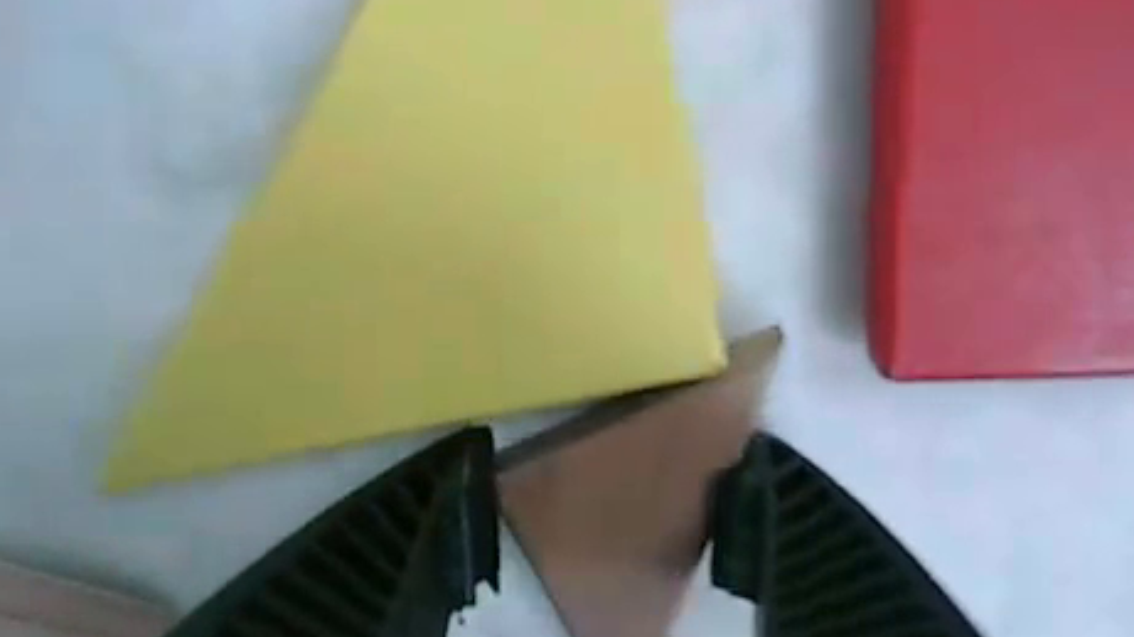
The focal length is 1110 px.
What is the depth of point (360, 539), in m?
0.11
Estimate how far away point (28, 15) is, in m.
0.12
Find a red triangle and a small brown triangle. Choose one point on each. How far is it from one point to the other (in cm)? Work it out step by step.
Red triangle: at (1068, 104), depth ~ 10.4 cm
Small brown triangle: at (621, 534), depth ~ 12.1 cm
Gap across the image ~ 5.9 cm
Depth gap = 12.1 - 10.4 = 1.7 cm
Distance = sqrt(gap across the image**2 + depth gap**2) = sqrt(5.9**2 + 1.7**2) = 6.1 cm
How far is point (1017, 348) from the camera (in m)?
0.11
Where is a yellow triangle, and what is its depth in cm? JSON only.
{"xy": [480, 178], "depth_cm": 11.4}
